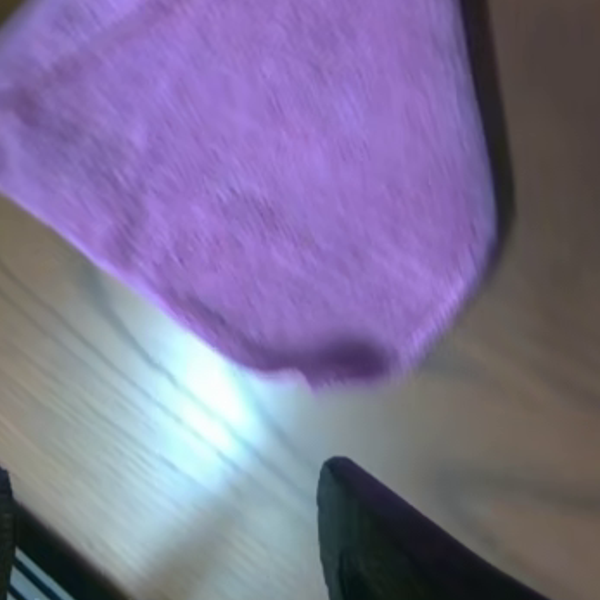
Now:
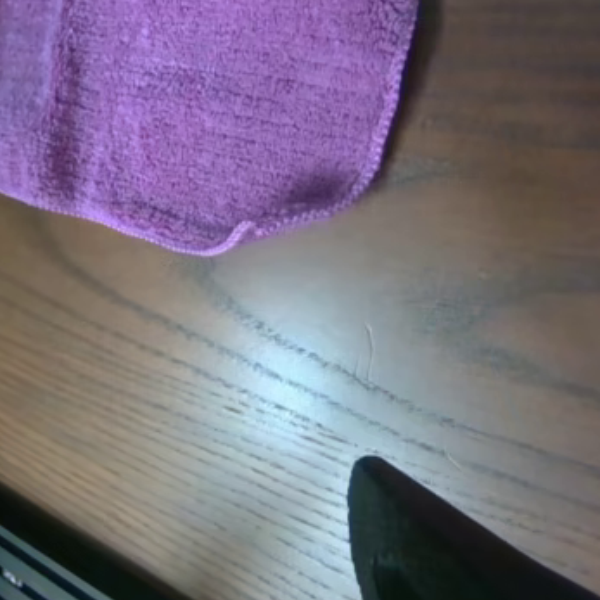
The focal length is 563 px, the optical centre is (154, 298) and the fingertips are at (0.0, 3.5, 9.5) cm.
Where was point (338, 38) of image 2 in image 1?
[415, 247]
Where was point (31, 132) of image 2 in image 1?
[106, 204]
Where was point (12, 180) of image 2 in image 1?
[78, 235]
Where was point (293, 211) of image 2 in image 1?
[338, 375]
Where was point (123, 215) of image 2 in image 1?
[174, 302]
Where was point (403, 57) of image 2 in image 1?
[463, 285]
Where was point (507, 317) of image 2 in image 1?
[489, 496]
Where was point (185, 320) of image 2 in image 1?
[214, 406]
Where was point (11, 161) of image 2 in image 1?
[81, 221]
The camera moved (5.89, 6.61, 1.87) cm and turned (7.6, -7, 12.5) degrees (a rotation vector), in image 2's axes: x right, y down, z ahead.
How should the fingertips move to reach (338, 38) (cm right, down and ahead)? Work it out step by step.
Match in image 1: (415, 247)
Lens distortion: small
Corrected for the turn = (415, 247) rotated by (-7.6, 7, -12.5) degrees = (490, 254)
Parallax in y = 254 − 38 = 216 px
Pixels from centre = 254 − 298 = -44 px
Depth = (focal length × move down − pixels from centre × move ahead) / parallax = (563 × 6.61 − (-44) × 1.87) / 216 = (3721.43 − (-82.28)) / 216 = 3803.71 / 216 = 17.6 cm
Right of the camera = (x − centre x) × depth / focal length = (338 − 154) × 17.6 / 563 = 5.8 cm
Down from the camera = (y − centre y) × depth / focal length = (38 − 298) × 17.6 / 563 = -8.1 cm
Offset = (right, down, depth) − fingertips = (5.8, -8.1, 17.6) − (0.0, 3.5, 9.5) = (5.8, -11.6, 8.1) cm
Would the fingertips close on that exact spot? no
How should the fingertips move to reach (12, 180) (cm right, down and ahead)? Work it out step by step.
Match in image 1: (78, 235)
Lens distortion: small
Corrected for the turn = (78, 235) rotated by (-7.6, 7, -12.5) degrees = (143, 320)
Parallax in y = 320 − 180 = 140 px
Pixels from centre = 320 − 298 = 22 px
Depth = (focal length × move down − pixels from centre × move ahead) / parallax = (563 × 6.61 − 22 × 1.87) / 140 = (3721.43 − 41.14) / 140 = 3680.29 / 140 = 26.3 cm
Right of the camera = (x − centre x) × depth / focal length = (12 − 154) × 26.3 / 563 = -6.6 cm
Down from the camera = (y − centre y) × depth / focal length = (180 − 298) × 26.3 / 563 = -5.5 cm
Offset = (right, down, depth) − fingertips = (-6.6, -5.5, 26.3) − (0.0, 3.5, 9.5) = (-6.6, -9.0, 16.8) cm
Would the fingertips close on that exact spot? no
